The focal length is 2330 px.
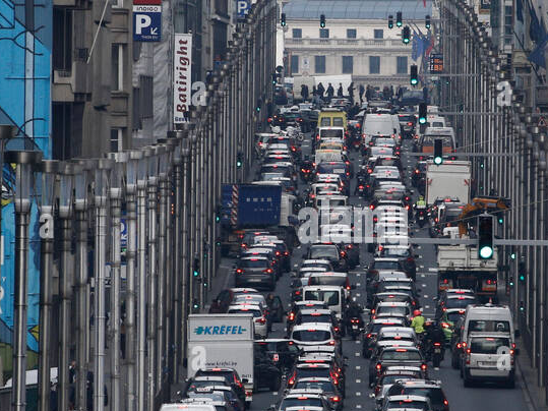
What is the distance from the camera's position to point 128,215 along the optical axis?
2710 inches

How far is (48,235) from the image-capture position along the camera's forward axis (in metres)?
48.4

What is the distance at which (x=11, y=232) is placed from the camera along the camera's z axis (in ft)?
263

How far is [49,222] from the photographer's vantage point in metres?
49.9

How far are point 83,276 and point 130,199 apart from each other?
1272 cm

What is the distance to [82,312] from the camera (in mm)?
54883

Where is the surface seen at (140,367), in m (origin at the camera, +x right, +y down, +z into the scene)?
(-4.11, 5.00, 71.81)

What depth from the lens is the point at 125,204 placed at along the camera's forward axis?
67.7 metres

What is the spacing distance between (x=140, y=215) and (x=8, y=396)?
7.17 meters

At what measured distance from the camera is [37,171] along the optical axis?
43.0 meters

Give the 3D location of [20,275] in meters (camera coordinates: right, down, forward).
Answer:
(-4.68, 1.29, 43.23)

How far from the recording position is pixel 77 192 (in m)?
51.4

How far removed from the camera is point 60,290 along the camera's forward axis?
50089mm

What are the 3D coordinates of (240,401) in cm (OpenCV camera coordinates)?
(-111, 644, 7649)
